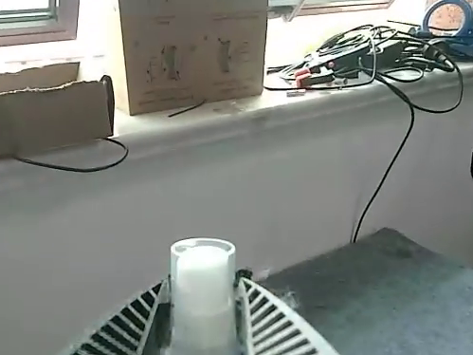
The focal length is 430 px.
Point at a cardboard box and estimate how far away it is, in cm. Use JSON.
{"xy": [178, 52], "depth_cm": 46.9}
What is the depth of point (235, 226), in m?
0.572
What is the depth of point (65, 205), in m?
0.435
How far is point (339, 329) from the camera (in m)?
0.536
